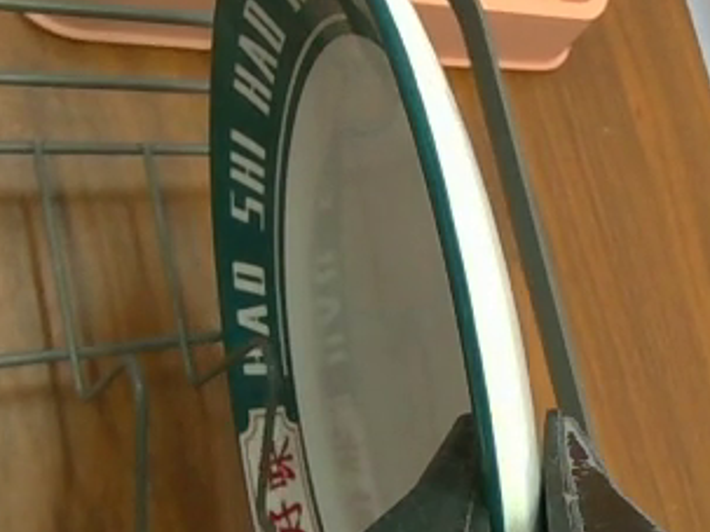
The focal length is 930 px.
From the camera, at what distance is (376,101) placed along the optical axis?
7.72 inches

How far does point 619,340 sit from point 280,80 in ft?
0.715

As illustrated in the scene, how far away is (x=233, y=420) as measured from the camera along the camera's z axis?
0.277 m

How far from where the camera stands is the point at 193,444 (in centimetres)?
29.9

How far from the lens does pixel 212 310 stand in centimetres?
31.6

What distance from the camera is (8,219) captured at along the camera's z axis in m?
0.299

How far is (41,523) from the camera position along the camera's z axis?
0.903ft

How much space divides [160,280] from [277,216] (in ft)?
0.258

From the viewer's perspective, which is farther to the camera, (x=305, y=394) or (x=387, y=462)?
(x=305, y=394)

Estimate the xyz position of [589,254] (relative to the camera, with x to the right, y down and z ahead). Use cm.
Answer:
(10.1, -0.5, 39.3)

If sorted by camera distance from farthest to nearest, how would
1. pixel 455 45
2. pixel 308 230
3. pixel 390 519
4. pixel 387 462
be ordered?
pixel 455 45 → pixel 308 230 → pixel 387 462 → pixel 390 519

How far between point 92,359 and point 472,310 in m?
0.209

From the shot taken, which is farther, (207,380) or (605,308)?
(605,308)

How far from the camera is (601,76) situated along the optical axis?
0.429 m

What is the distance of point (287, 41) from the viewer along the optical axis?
0.215 m

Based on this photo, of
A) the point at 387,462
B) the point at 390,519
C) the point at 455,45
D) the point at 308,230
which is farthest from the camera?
the point at 455,45

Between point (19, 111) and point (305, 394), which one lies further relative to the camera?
point (19, 111)

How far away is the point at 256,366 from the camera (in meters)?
0.269

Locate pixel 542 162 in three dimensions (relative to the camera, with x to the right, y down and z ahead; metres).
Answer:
(0.081, -0.045, 0.397)

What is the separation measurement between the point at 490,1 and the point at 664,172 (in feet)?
0.427

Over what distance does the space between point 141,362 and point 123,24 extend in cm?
11.3

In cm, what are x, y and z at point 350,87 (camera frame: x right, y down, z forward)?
(0.0, -3.8, 20.3)

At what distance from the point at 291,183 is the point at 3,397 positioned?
0.111m
